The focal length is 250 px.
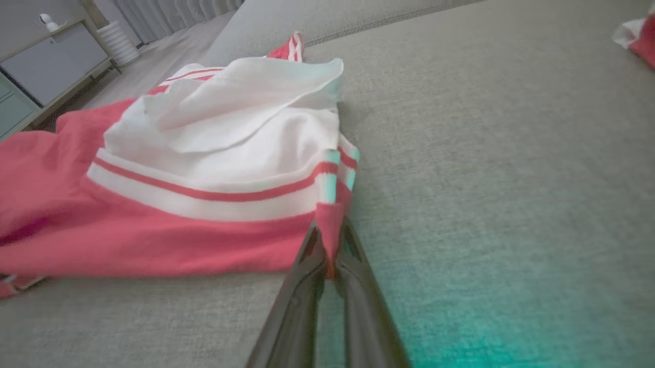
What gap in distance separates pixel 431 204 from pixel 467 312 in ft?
0.137

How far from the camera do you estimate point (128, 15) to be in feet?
9.299

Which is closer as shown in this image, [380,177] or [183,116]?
[380,177]

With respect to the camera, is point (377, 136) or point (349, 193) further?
point (377, 136)

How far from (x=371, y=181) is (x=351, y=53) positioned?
0.158 m

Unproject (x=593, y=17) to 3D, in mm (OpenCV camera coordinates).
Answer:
(196, -138, 171)

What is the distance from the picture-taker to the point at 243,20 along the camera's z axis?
1.844 ft

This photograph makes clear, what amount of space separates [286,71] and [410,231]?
0.108 metres

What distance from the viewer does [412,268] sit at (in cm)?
9.0

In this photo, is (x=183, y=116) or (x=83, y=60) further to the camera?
(x=83, y=60)

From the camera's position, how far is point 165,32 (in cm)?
300.1

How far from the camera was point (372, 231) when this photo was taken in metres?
0.102

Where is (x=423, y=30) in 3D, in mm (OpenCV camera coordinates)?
(83, -151, 216)

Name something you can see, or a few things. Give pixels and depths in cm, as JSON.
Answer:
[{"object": "garment", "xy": [153, 240], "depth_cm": 10.8}]

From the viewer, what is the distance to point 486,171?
106 mm

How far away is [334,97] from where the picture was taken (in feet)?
0.454

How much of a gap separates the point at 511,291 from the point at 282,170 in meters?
0.094

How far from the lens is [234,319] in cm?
9.4
